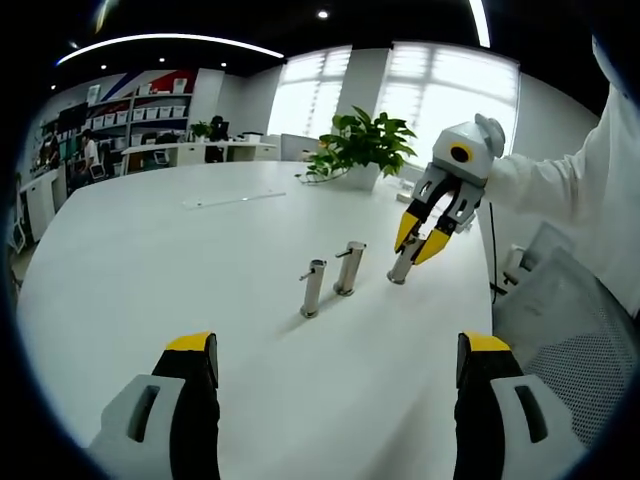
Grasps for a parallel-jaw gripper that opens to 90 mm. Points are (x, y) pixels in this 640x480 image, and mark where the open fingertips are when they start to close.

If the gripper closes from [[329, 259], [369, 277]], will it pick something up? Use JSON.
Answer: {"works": true}

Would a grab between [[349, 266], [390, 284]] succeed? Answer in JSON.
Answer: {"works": false, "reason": "finger_hits_object"}

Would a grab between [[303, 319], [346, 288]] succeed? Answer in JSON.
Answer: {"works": false, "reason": "slips"}

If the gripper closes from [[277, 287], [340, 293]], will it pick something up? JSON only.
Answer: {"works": true}

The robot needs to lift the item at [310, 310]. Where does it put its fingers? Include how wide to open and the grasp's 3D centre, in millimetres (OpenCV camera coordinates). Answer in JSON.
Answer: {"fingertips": [[296, 278], [324, 303]], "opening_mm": 43, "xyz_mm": [-22, 46, 198]}

